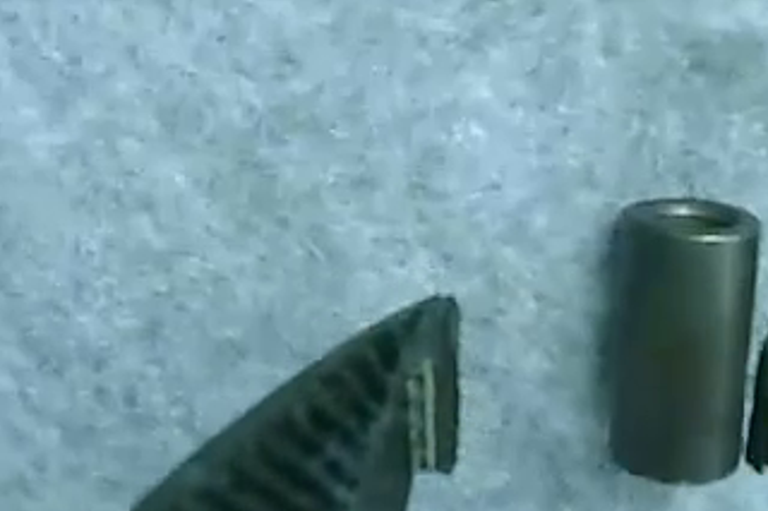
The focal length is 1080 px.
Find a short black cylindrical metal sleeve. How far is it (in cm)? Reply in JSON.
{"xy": [687, 250], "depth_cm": 13.3}
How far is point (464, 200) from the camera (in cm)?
14.9
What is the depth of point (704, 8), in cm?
14.2
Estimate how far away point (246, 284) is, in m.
0.153
